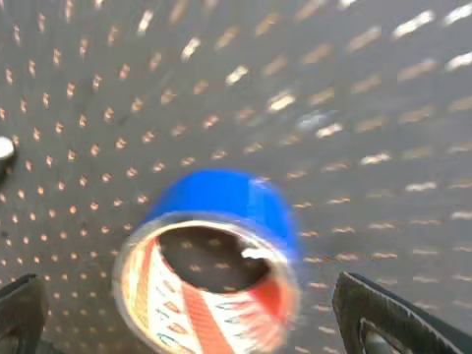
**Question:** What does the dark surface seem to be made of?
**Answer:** It looks like metal with rows of small holes.

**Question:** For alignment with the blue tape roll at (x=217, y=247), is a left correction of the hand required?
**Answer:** Nope.

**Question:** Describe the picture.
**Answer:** A blurry close-up shows a blue roll, with red and white stripes visible through its open center, on a dark perforated surface between two dark gripper tips.

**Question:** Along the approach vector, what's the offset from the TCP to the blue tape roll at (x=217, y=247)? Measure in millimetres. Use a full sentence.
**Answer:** The remaining forward travel before the fingers are even with the blue tape roll at (x=217, y=247) is 81 millimetres.

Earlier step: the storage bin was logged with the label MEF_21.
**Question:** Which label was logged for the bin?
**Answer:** The bin's label was MEF_21.

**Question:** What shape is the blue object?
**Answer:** It is a short, hollow cylinder, like a ring.

